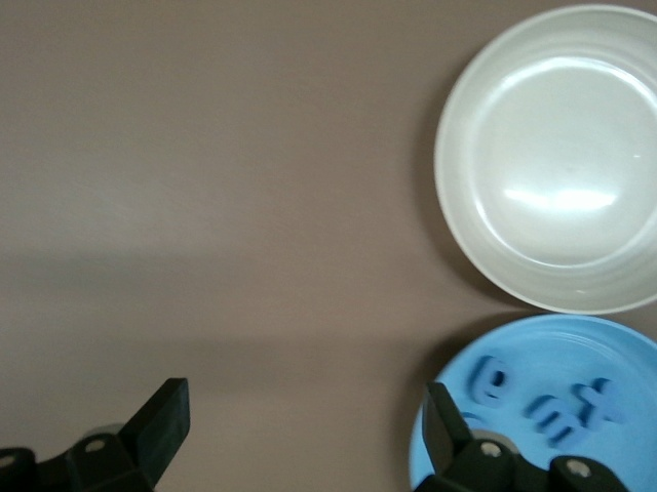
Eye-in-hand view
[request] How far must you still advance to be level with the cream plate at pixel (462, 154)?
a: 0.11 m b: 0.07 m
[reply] a
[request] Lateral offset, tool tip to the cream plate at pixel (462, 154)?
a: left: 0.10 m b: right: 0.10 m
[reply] b
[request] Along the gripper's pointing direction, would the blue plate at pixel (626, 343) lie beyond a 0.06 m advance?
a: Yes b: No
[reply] a
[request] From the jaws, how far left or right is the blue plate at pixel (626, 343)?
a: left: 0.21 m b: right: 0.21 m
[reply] b
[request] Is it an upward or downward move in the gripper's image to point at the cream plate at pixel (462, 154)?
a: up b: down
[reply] a
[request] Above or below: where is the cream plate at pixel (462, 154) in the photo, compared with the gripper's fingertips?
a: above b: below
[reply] a
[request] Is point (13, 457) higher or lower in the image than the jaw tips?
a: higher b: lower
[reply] b
